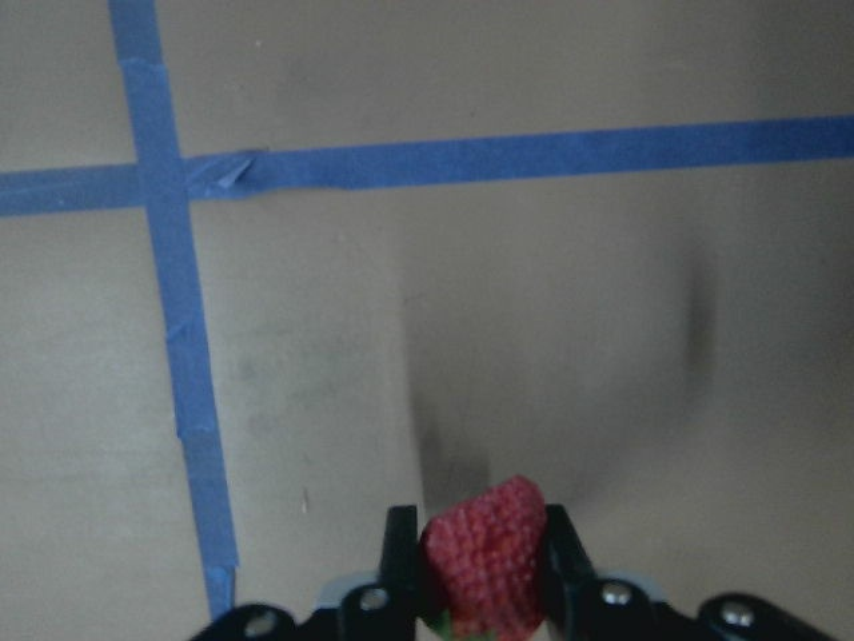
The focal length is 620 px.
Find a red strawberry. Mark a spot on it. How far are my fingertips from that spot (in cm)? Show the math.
Where the fingertips would meet: pixel (475, 545), depth ~ 16.0 cm
Red strawberry: pixel (482, 546), depth ~ 13.4 cm
Ahead = object depth - fingertip depth = 13.4 - 16.0 = -2.6 cm
Right of the fingertips ~ -0.1 cm
Down from the fingertips ~ -0.9 cm
Total distance = sqrt(ahead**2 + right**2 + down**2) = sqrt((-2.6)**2 + (-0.1)**2 + (-0.9)**2) = 2.8 cm
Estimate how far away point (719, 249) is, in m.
0.15
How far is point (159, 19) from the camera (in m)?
0.14
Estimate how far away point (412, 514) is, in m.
0.15
